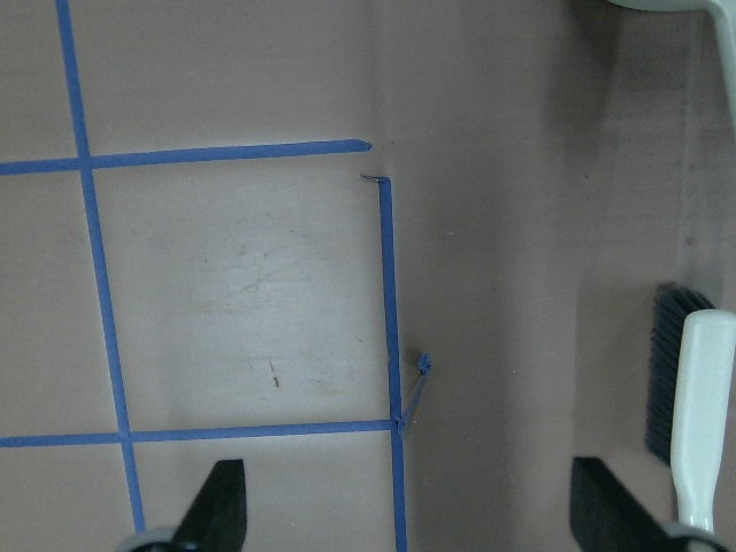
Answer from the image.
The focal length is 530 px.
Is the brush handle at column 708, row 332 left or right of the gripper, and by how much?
9.2 inches to the right

